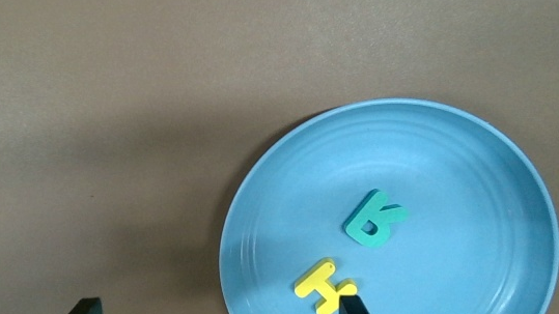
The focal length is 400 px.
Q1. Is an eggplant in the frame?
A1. no

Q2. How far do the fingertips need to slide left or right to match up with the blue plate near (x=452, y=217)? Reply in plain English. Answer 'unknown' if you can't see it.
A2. The arm's lateral step to align the jaws with the blue plate near (x=452, y=217) is 13.9 cm to the right.

